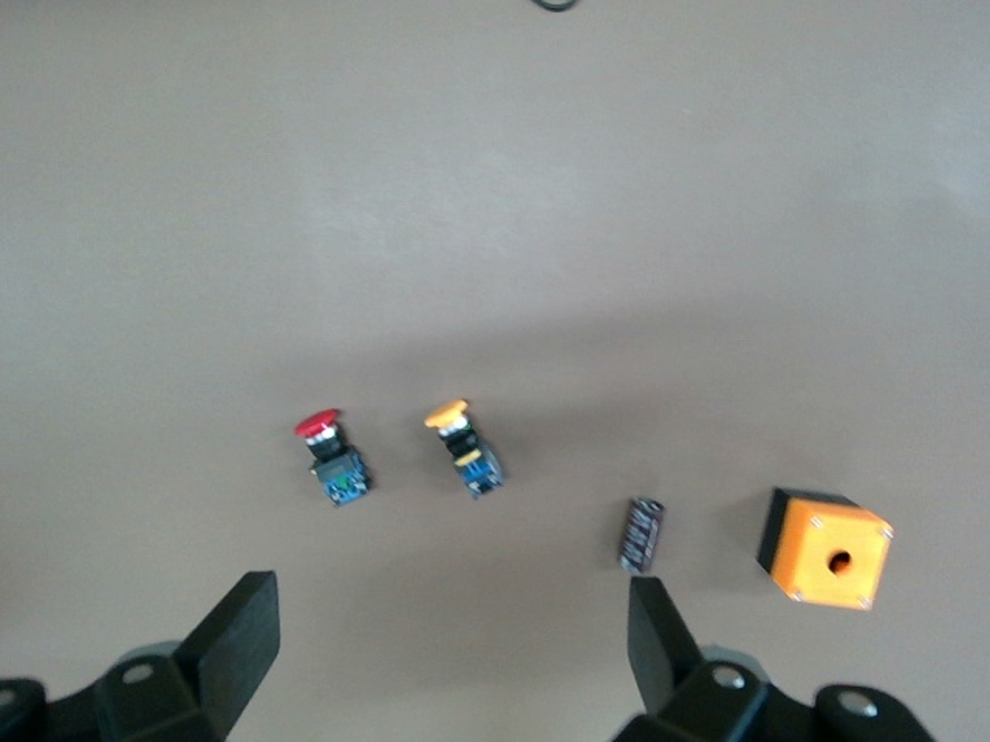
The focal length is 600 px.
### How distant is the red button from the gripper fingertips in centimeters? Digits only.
37.4

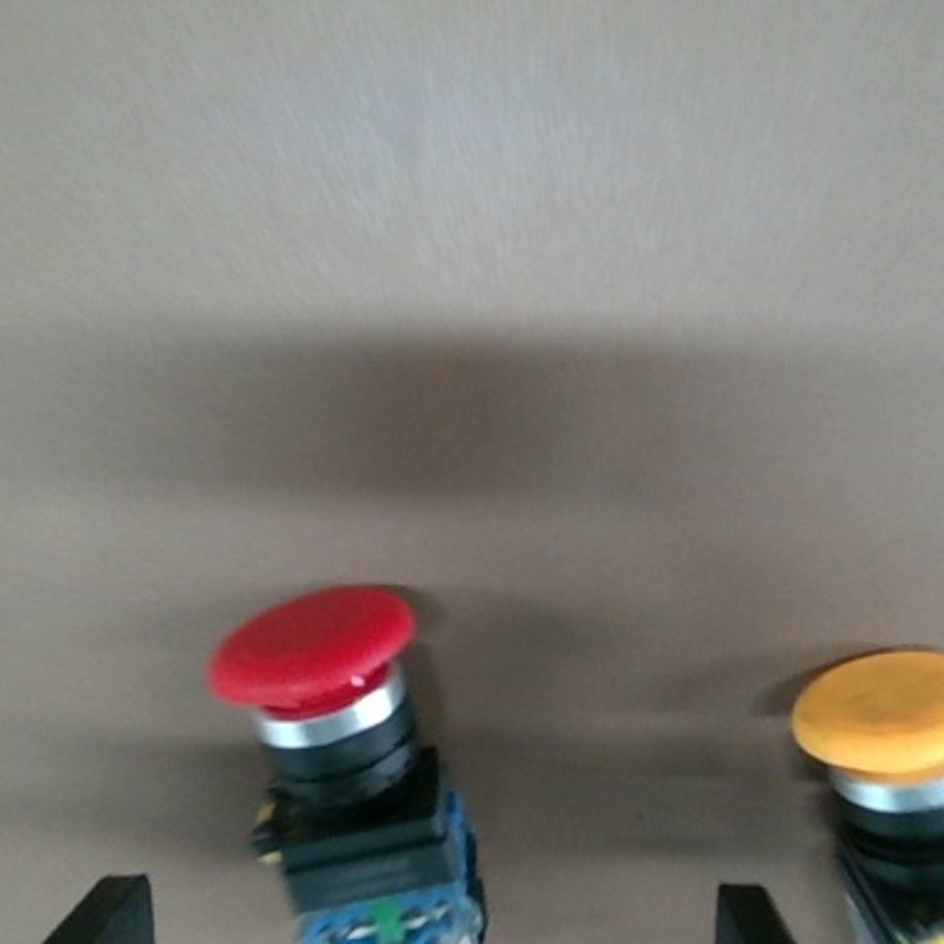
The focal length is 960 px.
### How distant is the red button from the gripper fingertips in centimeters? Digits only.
5.1

